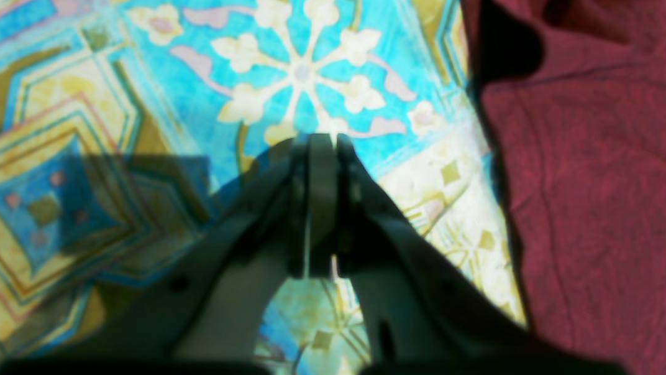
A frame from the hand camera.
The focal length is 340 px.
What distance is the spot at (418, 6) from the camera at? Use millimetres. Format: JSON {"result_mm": 122}
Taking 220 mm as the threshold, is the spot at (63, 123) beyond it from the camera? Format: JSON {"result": false}
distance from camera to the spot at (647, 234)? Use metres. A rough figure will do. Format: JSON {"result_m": 0.15}
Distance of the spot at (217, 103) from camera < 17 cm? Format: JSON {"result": true}
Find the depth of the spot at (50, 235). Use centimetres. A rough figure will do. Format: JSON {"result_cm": 10}
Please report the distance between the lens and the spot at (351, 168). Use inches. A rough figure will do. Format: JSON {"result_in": 4}
